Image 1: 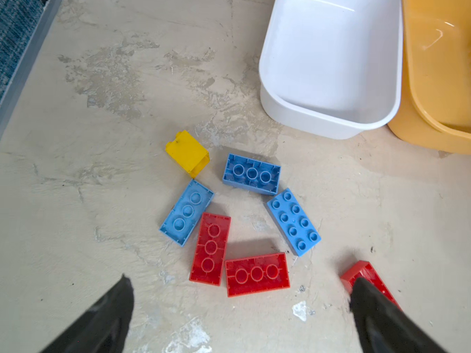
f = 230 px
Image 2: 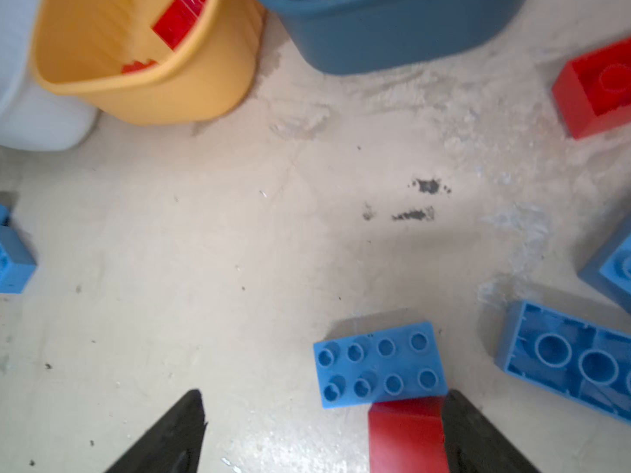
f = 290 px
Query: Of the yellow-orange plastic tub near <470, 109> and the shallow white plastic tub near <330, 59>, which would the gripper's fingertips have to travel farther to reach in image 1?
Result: the yellow-orange plastic tub
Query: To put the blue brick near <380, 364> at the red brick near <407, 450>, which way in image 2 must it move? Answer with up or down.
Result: down
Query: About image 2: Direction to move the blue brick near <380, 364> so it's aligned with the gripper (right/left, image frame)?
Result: left
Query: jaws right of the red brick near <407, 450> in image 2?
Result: no
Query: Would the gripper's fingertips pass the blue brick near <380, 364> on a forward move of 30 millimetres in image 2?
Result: no
